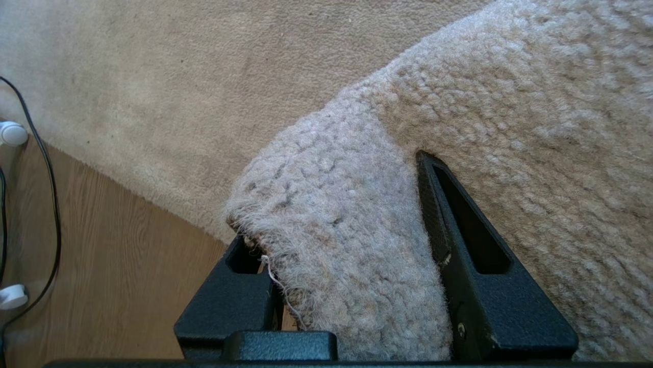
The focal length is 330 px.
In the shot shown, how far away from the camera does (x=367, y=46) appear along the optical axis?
306 millimetres

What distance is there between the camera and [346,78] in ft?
1.050

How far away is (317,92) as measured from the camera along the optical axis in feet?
1.098

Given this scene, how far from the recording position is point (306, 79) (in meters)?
0.336

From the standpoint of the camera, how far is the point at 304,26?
1.106 ft

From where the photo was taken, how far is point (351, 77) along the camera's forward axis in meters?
0.317

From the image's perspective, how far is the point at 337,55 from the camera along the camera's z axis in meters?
0.322

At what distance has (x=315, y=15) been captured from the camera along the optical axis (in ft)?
1.092
